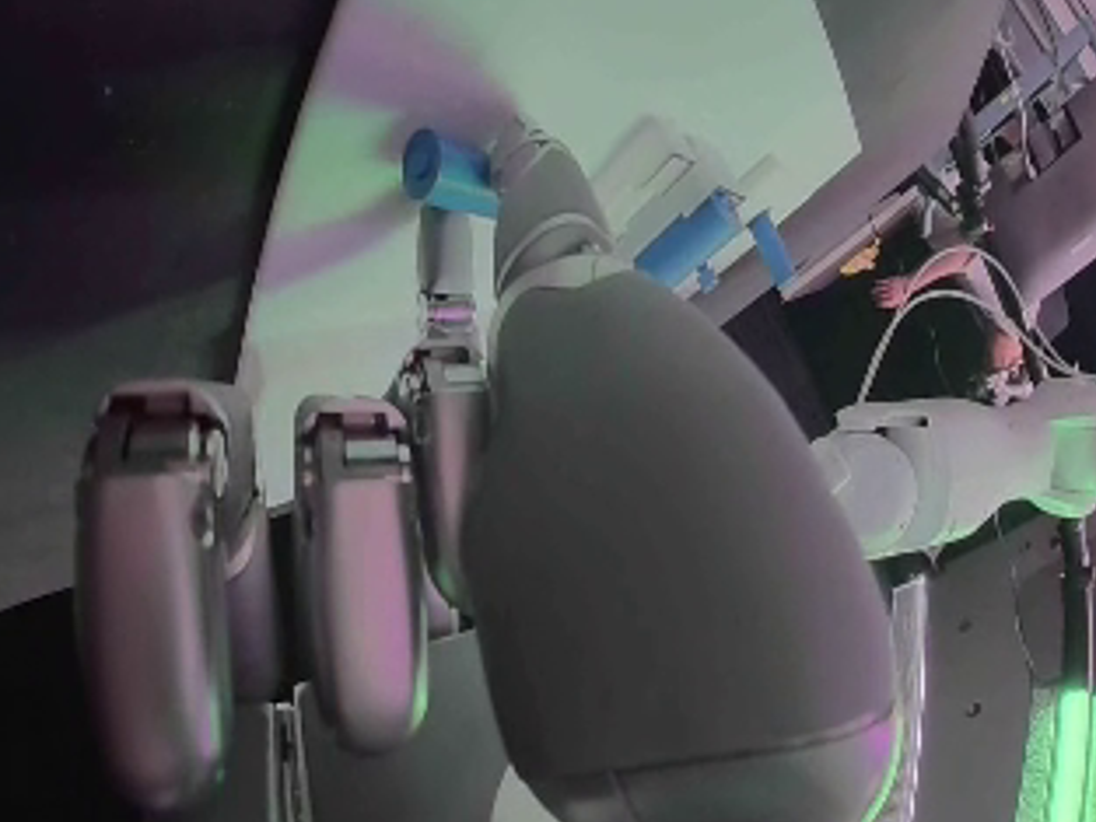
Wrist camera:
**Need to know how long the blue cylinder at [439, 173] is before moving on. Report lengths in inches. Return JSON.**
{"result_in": 0.8}

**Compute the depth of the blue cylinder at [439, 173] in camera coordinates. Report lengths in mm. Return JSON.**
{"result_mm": 107}

